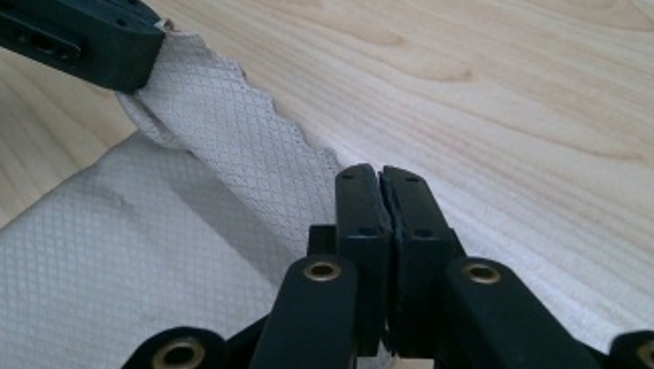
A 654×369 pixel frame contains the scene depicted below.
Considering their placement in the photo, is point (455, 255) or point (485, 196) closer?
point (455, 255)

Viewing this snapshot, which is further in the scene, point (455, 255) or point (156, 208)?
point (156, 208)

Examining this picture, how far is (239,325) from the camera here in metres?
0.128

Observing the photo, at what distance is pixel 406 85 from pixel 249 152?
0.246ft

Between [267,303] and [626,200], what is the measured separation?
0.388 feet

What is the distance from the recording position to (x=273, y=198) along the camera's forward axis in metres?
0.118

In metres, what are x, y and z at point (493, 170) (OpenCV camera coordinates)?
(0.057, -0.005, 0.149)

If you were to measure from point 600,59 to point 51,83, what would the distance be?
0.763 feet

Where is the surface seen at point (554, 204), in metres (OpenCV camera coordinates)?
(0.074, 0.007, 0.140)

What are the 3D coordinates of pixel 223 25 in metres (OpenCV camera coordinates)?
(-0.048, -0.074, 0.205)

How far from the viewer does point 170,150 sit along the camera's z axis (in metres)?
0.163

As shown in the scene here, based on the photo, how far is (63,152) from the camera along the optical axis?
7.09 inches

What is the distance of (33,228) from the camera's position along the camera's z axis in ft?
0.503

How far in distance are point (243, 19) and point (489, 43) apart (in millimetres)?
110

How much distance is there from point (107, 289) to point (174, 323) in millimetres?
28

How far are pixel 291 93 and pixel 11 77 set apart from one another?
0.136m

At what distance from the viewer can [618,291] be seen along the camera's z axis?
0.407 ft

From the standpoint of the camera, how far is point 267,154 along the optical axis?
12.4cm

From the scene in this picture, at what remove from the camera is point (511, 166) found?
14.8 cm

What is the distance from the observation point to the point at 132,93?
143 mm

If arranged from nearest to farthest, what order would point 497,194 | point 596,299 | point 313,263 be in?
point 313,263
point 596,299
point 497,194

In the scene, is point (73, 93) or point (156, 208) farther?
point (73, 93)

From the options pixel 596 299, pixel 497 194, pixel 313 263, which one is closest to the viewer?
pixel 313 263
